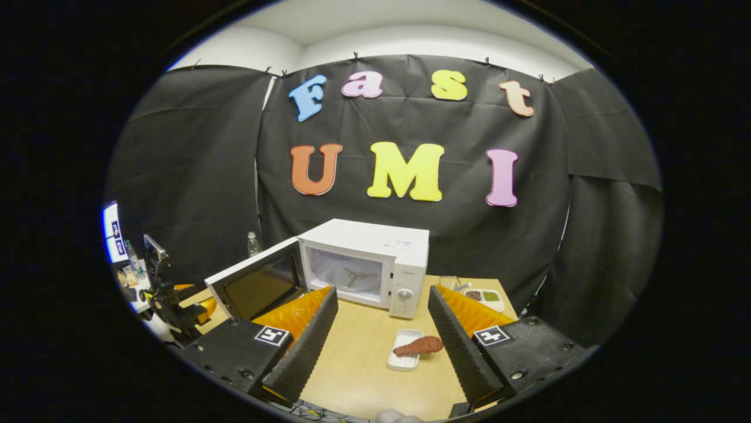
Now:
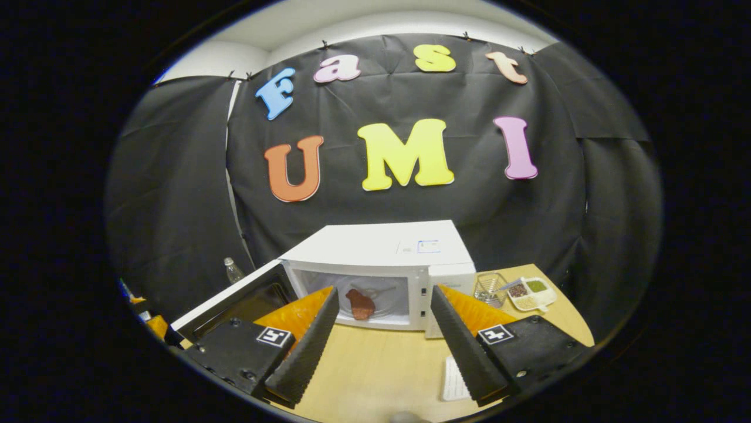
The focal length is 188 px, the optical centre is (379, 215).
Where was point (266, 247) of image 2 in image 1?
[278, 227]
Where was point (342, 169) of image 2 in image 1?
[353, 175]
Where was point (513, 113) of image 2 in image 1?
[508, 145]
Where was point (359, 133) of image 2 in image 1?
[371, 147]
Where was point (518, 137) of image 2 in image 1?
[506, 169]
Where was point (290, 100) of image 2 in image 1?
[319, 106]
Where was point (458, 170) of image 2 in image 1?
[447, 191]
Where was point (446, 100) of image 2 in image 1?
[450, 128]
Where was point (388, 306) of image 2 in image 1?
[367, 286]
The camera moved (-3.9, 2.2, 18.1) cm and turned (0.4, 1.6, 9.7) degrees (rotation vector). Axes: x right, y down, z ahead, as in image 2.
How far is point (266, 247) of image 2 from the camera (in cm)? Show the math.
In image 1: (278, 227)
Lens distortion: too large to triangulate
Depth ≈ 88.9 cm
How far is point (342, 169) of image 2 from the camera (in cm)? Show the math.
In image 1: (353, 175)
Lens distortion: too large to triangulate
Depth ≈ 74.3 cm
